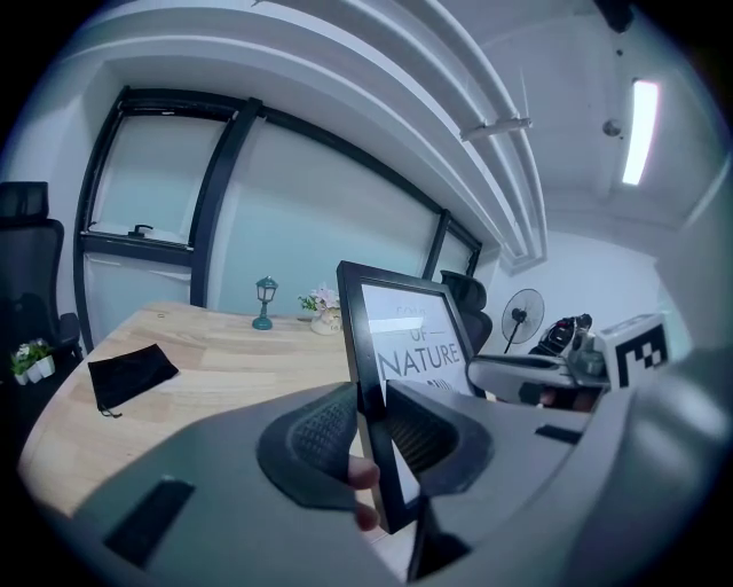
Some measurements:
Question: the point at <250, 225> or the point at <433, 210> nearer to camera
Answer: The point at <250, 225>.

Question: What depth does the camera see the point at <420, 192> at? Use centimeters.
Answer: 126.7 cm.

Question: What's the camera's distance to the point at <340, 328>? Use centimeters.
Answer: 73.8 cm.

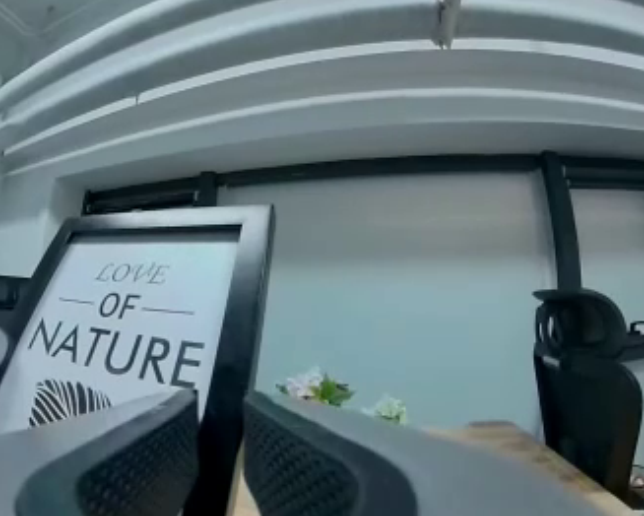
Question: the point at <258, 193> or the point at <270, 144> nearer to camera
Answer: The point at <270, 144>.

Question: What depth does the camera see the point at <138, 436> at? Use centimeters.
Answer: 6.0 cm.

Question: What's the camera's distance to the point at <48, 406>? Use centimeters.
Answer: 9.2 cm.

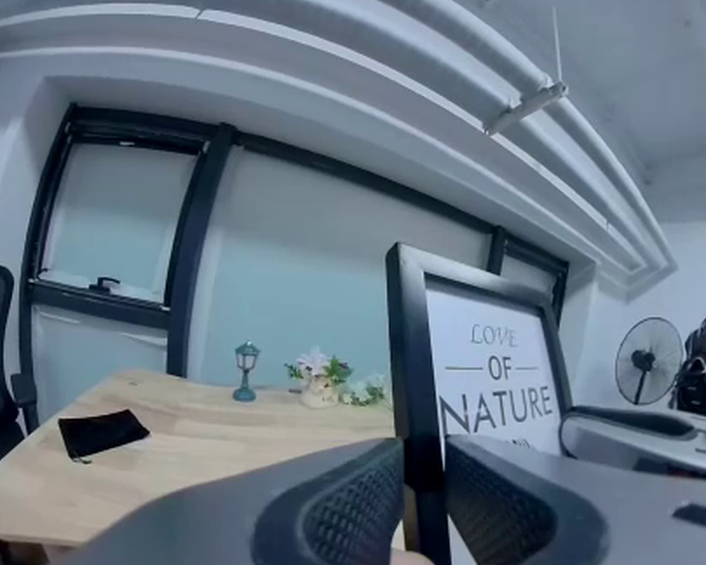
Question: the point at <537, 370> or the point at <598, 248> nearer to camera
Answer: The point at <537, 370>.

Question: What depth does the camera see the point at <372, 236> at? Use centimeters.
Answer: 141.4 cm.

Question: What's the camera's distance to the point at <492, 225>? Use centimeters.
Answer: 155.9 cm.

